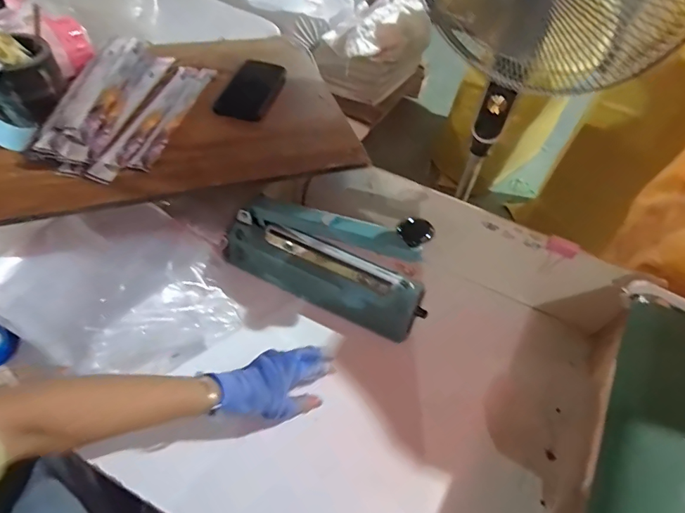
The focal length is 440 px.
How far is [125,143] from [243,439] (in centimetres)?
44.0

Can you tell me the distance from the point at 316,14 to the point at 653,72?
116.4 cm

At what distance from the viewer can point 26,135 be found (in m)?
0.640

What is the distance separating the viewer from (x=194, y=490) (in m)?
0.513

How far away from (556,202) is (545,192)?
4.5 cm

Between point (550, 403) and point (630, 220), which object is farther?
point (630, 220)

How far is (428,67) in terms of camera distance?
1.966 metres

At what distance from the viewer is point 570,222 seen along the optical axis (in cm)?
132.1

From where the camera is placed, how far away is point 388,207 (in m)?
0.693

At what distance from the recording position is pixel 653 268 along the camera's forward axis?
2.157ft

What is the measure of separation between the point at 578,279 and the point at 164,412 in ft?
1.866

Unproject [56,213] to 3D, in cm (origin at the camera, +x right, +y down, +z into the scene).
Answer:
(-36.5, -5.5, 55.6)

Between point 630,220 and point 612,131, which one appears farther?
point 612,131

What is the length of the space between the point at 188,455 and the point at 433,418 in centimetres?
32.6

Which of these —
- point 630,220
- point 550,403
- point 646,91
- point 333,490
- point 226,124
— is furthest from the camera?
point 646,91

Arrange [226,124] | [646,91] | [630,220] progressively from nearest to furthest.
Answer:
[226,124]
[630,220]
[646,91]

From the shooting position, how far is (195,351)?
2.009 feet

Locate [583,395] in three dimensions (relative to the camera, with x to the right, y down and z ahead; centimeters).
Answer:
(33.8, 19.6, 61.0)

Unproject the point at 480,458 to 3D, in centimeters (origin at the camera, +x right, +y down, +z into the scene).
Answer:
(18.3, 26.8, 57.7)

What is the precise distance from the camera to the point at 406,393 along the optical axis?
63.0 cm

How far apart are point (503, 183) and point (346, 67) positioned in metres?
0.728

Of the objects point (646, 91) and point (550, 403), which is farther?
point (646, 91)

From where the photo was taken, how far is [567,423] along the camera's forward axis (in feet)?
1.928
